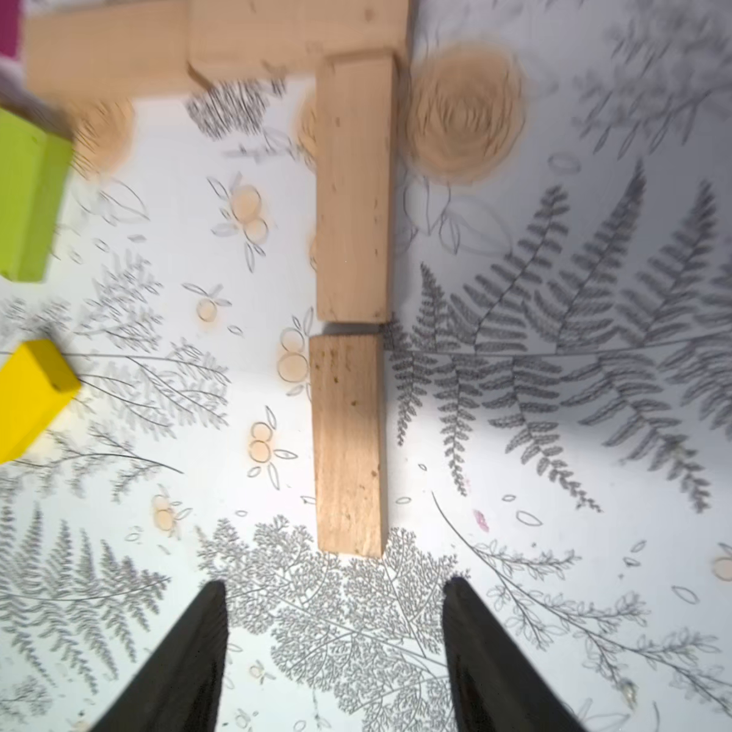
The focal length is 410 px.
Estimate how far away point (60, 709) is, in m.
0.231
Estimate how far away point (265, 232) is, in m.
0.158
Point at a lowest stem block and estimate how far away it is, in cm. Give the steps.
Pixel: (349, 444)
Endpoints: (344, 335), (352, 554)
Apparent span = √((352 - 344)² + (554 - 335)²) = 219 px
True span ≈ 7.5 cm
Distance from the camera = focal length · true span / apparent span = 410 · 7.5 / 219 = 14.0 cm
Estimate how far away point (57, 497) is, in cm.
20.9
